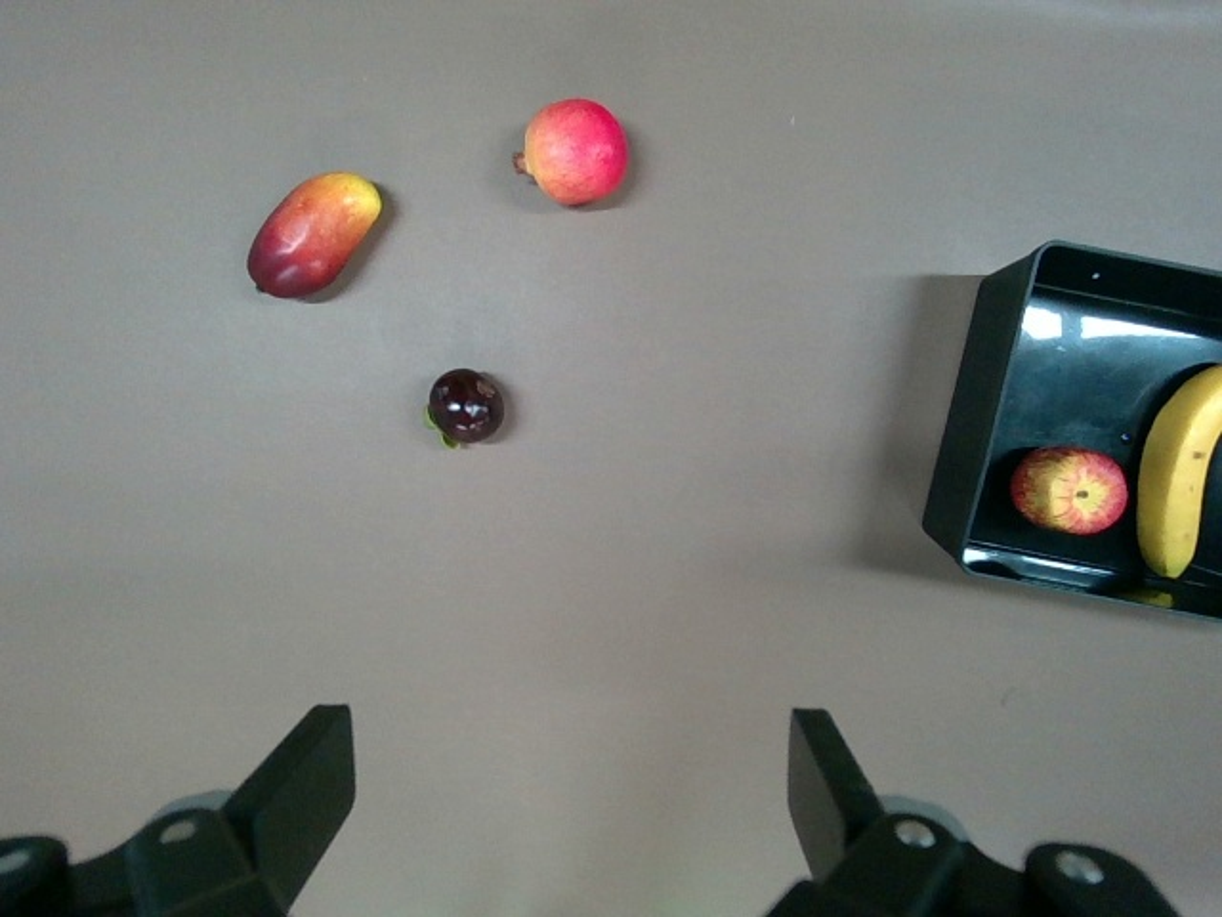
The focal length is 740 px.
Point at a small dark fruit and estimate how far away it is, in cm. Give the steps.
Pixel: (464, 411)
Edges: (428, 407), (503, 407)
Apparent size = 503 - 428 = 75 px
True size ~ 5.9 cm
Distance from the camera = focal length * true size / apparent size = 740 * 5.9 / 75 = 58.2 cm
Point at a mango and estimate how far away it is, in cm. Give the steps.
Pixel: (316, 228)
Edges: (270, 293), (353, 174)
Apparent size = sqrt((353 - 270)**2 + (293 - 174)**2) = 145 px
True size ~ 11.5 cm
Distance from the camera = focal length * true size / apparent size = 740 * 11.5 / 145 = 58.7 cm
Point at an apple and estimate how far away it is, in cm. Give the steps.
Pixel: (1066, 488)
Edges: (1069, 447), (1069, 532)
Apparent size = 532 - 447 = 85 px
True size ~ 6.5 cm
Distance from the camera = focal length * true size / apparent size = 740 * 6.5 / 85 = 56.6 cm
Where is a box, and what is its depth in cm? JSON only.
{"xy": [1083, 335], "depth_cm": 61.1}
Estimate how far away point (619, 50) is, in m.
0.59
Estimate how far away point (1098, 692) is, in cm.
64.7
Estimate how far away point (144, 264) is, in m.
0.63
